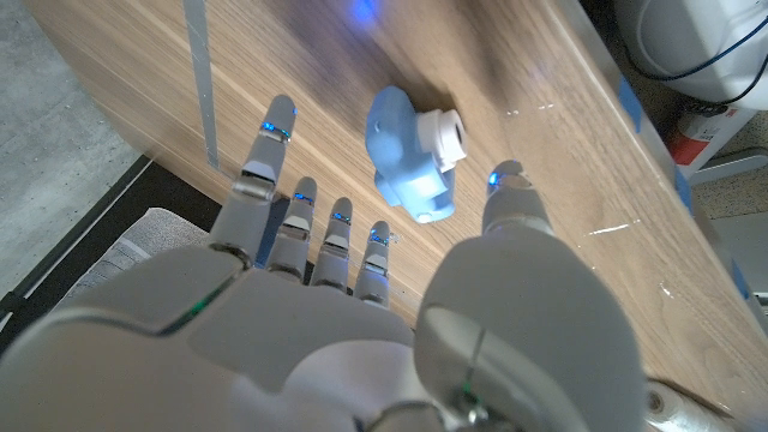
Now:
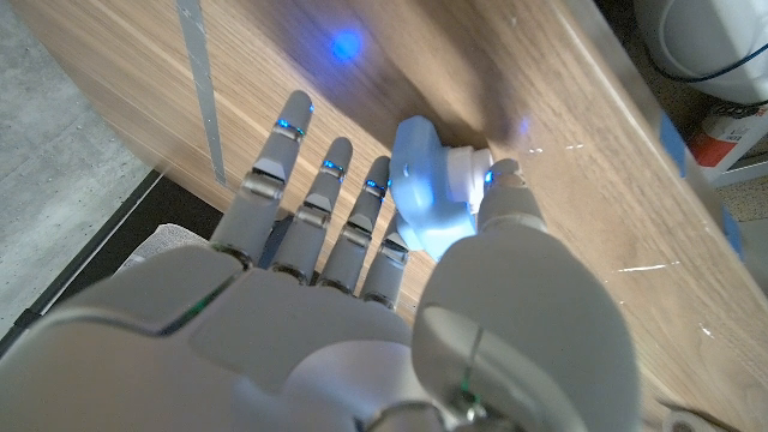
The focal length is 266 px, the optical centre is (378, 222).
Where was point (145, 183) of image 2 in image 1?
[134, 168]
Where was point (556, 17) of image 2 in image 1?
out of view
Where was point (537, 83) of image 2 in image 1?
[511, 44]
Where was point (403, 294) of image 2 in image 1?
[392, 278]
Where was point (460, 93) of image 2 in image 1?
[444, 56]
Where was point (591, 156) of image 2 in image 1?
[560, 116]
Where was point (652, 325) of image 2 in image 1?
[620, 290]
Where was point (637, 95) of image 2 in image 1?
[597, 55]
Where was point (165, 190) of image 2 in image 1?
[154, 174]
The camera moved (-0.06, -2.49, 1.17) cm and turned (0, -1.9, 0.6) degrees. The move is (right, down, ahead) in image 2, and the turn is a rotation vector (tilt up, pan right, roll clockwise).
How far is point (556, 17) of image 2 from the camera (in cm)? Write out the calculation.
Match in image 1: out of view, so can't triangulate
Depth ≈ 9.5 cm
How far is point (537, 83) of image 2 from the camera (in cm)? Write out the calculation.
Match in image 1: (511, 44)
Lens distortion: small, but non-square pixels can throw off triangulation
Depth ≈ 11.5 cm
